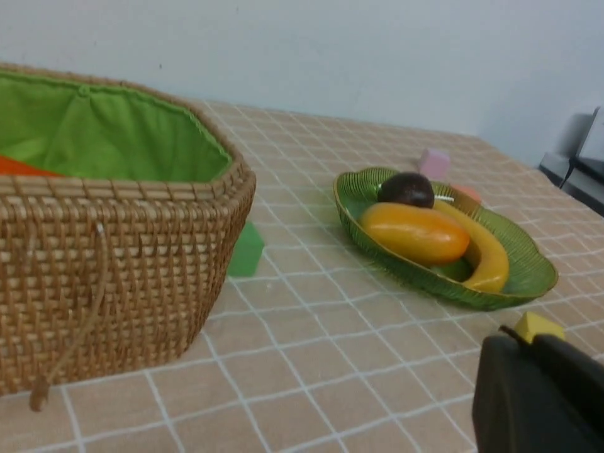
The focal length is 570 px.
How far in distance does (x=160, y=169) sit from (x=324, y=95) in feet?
1.860

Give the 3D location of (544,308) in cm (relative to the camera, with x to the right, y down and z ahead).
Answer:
(25.8, 8.8, 60.6)

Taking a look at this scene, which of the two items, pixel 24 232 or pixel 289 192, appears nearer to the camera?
pixel 24 232

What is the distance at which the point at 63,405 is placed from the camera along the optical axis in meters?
0.303

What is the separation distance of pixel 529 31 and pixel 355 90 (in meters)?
0.400

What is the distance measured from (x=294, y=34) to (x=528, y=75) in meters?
0.588

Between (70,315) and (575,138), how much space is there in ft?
4.604

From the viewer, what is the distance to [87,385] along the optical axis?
0.318 m

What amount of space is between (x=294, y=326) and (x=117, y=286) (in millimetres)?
169

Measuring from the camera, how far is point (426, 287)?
520 mm

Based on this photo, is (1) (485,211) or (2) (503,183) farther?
(2) (503,183)

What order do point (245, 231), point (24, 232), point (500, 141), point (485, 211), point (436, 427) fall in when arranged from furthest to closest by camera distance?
1. point (500, 141)
2. point (485, 211)
3. point (245, 231)
4. point (436, 427)
5. point (24, 232)

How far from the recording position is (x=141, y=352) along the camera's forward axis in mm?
336

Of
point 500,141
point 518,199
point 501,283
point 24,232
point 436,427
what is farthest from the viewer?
point 500,141

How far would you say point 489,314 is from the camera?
55.4cm

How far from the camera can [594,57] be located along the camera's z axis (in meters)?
1.266

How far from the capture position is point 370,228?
1.773ft

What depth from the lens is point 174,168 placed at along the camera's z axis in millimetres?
407

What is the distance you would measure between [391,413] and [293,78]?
2.031 ft

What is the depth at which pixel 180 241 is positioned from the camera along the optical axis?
0.299 metres

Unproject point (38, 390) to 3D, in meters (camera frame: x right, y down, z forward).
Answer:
(-0.138, 0.086, 0.299)

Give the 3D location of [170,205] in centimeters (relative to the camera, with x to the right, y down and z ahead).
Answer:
(-6.7, -1.1, 29.0)

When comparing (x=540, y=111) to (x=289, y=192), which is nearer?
(x=289, y=192)
